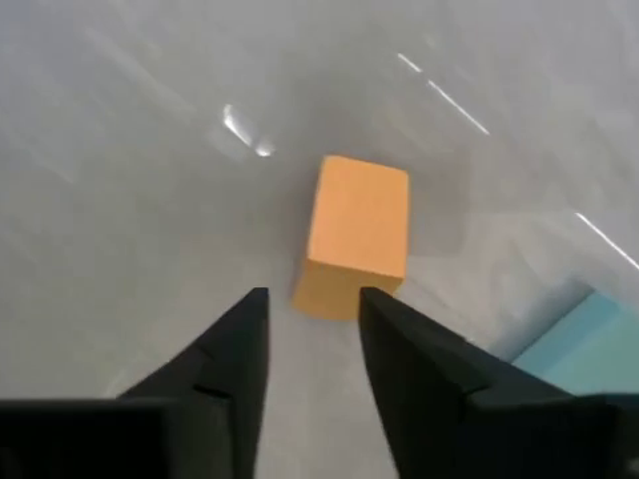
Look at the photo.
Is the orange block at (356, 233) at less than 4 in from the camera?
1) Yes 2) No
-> 2
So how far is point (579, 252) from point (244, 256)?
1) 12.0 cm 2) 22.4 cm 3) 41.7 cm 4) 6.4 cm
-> 1
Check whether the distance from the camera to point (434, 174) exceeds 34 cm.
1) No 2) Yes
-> 1
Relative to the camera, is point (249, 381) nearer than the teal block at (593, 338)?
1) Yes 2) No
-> 1
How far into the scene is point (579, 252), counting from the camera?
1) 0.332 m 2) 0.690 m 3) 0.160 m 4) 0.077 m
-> 3
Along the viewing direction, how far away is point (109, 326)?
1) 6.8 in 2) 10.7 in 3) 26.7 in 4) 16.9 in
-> 1
